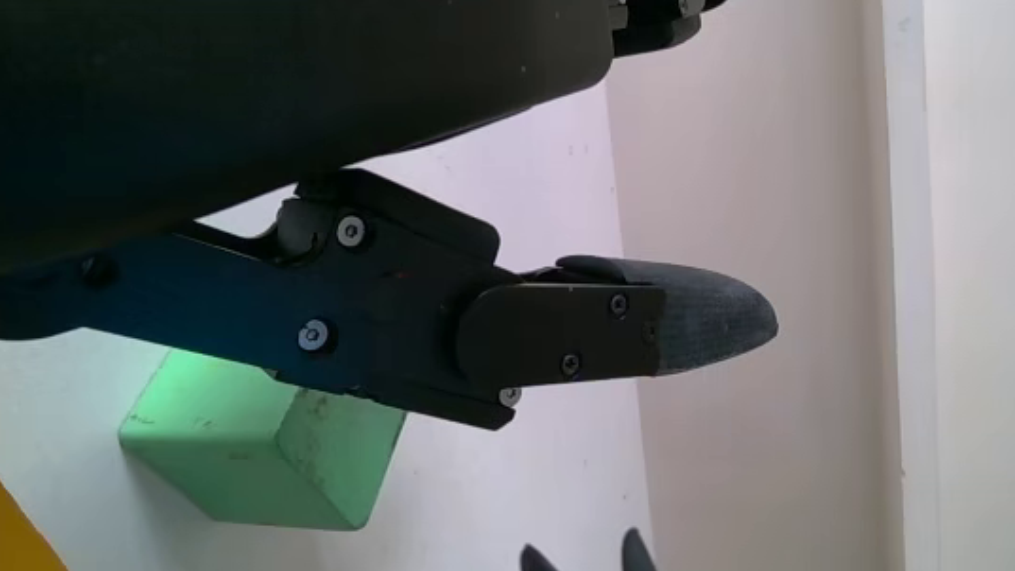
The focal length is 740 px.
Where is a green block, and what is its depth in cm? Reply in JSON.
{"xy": [269, 447], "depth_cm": 15.1}
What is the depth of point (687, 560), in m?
0.648
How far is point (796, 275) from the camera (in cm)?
56.9
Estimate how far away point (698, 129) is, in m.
0.569
